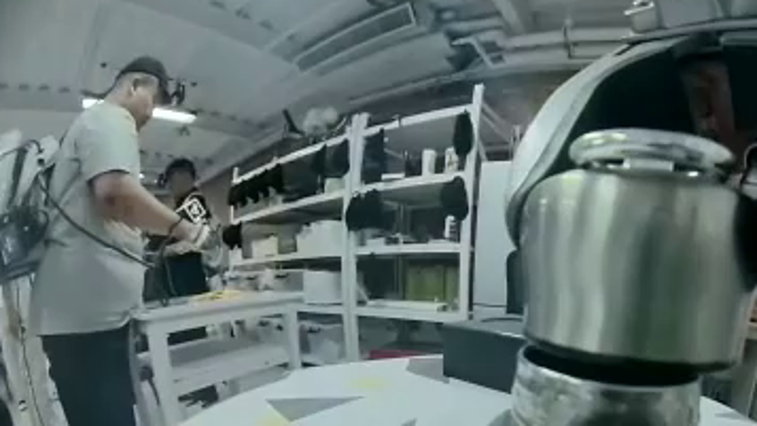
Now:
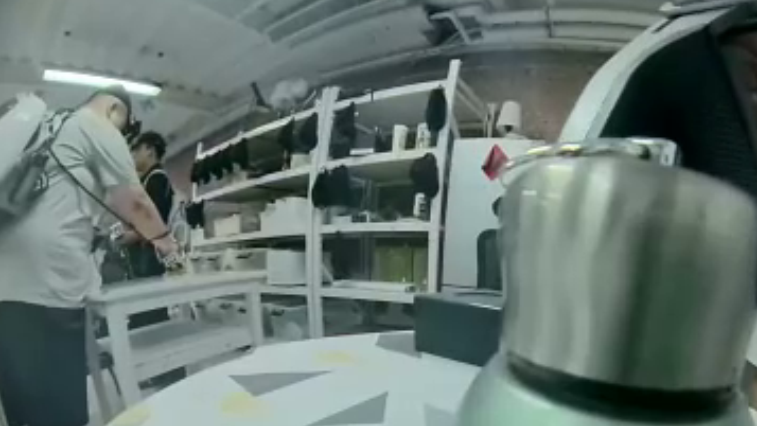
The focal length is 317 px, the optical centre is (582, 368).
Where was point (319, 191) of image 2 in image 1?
[352, 214]
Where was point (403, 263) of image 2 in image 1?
[436, 283]
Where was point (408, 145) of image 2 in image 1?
[437, 169]
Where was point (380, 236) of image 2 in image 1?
[413, 257]
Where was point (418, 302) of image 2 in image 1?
[447, 327]
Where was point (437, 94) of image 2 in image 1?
[463, 118]
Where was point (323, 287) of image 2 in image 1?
[358, 306]
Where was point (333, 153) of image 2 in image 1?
[365, 178]
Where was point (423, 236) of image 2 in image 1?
[453, 257]
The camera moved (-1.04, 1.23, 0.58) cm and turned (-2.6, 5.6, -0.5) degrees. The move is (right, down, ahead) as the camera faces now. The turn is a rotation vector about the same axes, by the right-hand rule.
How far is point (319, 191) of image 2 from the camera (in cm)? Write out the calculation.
In image 1: (352, 214)
Lens distortion: too large to triangulate
Depth by eye ≈ 151.2 cm
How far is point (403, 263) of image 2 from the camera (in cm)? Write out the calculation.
In image 1: (436, 283)
Lens distortion: too large to triangulate
Depth by eye ≈ 189.4 cm
